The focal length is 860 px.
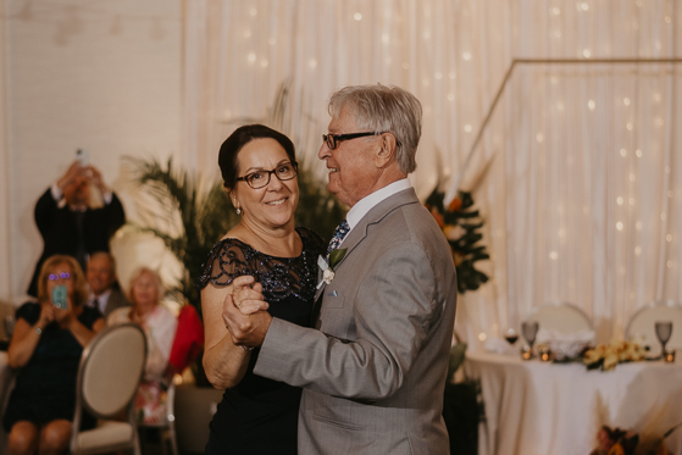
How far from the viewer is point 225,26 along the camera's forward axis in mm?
6962

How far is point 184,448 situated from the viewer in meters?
6.03

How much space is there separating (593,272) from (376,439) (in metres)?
5.17

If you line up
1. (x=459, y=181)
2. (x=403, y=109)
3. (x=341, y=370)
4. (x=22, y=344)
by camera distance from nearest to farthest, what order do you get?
(x=341, y=370) < (x=403, y=109) < (x=22, y=344) < (x=459, y=181)

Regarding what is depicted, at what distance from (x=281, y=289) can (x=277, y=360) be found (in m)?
0.48

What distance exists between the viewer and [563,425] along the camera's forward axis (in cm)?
447

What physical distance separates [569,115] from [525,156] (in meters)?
0.44

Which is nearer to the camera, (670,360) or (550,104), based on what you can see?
(670,360)

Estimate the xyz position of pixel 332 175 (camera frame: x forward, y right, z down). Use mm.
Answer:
(1945, -20, -117)

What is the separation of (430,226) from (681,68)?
5392mm

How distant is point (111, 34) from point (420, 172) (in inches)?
112

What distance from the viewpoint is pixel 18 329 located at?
449 cm

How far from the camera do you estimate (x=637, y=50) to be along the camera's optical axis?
653 cm

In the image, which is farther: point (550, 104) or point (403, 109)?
point (550, 104)

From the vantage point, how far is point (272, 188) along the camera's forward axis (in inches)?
81.5

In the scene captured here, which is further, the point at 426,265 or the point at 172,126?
the point at 172,126

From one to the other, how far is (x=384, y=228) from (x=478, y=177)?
502cm

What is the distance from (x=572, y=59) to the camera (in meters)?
6.53

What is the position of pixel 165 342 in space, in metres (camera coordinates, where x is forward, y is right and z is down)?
(5.40, -1.11, 0.72)

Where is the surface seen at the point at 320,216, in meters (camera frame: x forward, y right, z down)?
(5.78, -0.14, -0.07)

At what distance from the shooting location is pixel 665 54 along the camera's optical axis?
21.4 feet

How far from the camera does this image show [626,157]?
6.53 metres

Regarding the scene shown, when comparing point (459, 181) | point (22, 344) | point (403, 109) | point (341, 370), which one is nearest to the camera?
point (341, 370)
